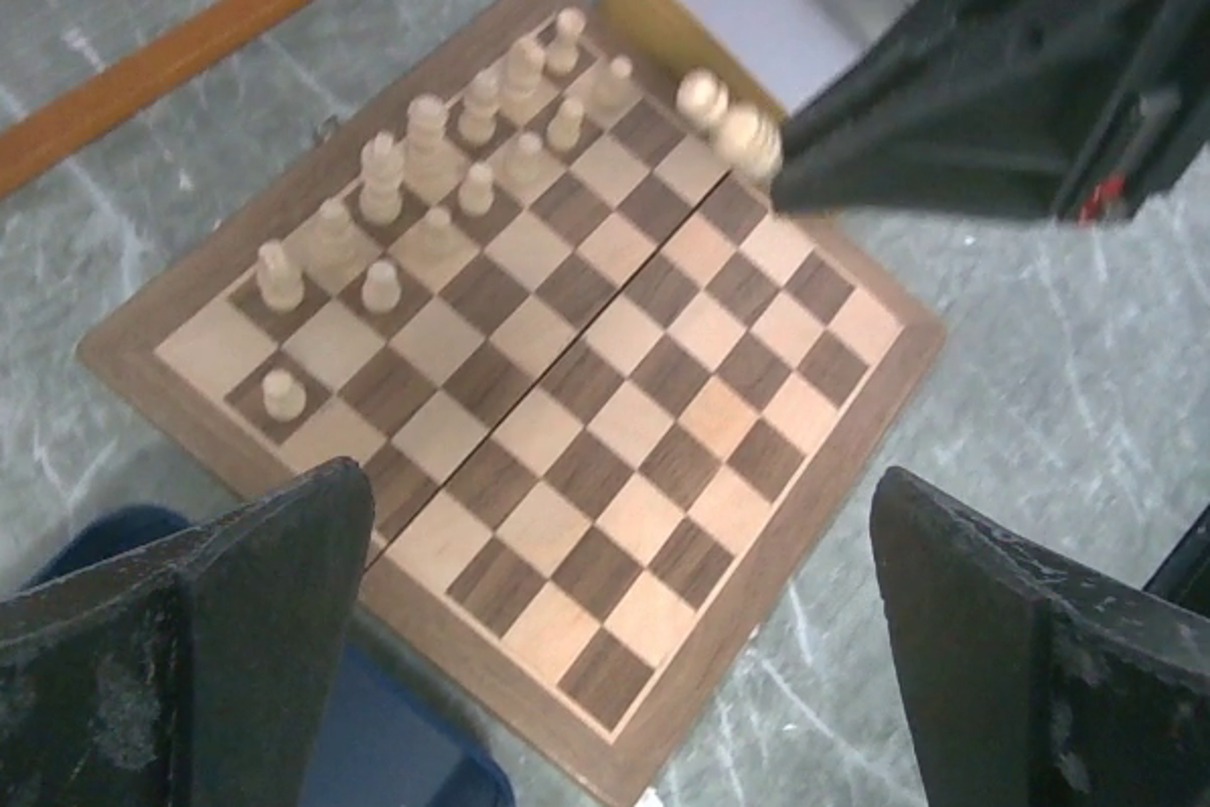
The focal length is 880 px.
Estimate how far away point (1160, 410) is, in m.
0.528
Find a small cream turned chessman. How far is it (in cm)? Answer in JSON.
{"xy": [568, 25], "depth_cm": 41.2}
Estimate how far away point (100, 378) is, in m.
0.340
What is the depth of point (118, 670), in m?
0.079
